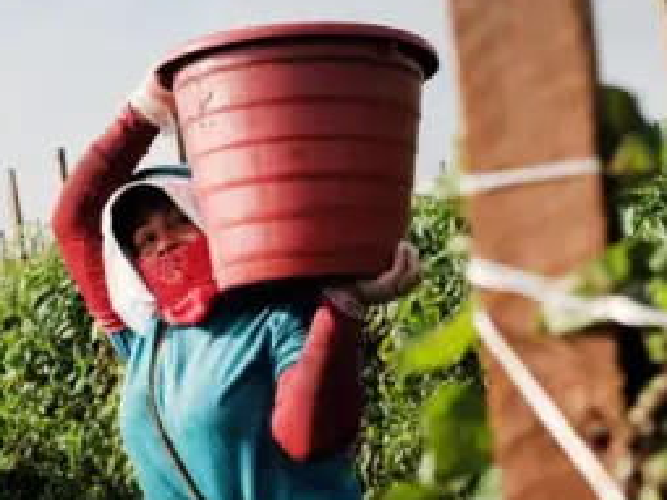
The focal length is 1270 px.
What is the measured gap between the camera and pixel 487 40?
0.81m

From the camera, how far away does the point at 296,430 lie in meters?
2.22

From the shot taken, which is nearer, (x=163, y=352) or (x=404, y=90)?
(x=404, y=90)

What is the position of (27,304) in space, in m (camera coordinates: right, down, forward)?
(-1.83, 0.33, 7.70)

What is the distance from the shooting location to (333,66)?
6.56 ft

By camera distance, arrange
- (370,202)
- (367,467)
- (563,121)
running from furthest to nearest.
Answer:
(367,467), (370,202), (563,121)

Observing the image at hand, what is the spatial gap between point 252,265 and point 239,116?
241mm

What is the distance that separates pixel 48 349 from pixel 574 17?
687 centimetres

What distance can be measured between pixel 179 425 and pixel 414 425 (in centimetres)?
222

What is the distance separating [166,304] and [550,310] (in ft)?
5.71

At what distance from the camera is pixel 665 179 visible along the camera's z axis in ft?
15.8

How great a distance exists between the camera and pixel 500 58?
31.8 inches

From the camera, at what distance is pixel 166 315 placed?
8.02ft

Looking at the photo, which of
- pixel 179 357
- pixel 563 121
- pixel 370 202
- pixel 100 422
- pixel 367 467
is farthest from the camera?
pixel 100 422

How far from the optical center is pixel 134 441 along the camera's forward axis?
250cm

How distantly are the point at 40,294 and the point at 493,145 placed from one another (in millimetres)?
6899

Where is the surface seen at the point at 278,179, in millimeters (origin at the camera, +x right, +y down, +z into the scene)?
(-85, -110, 1994)

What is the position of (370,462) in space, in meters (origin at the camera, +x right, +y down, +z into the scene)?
(0.14, 0.79, 4.67)

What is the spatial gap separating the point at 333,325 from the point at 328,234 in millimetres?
223

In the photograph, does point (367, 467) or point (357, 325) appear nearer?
point (357, 325)

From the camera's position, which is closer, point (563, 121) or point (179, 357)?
point (563, 121)

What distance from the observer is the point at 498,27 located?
81 centimetres
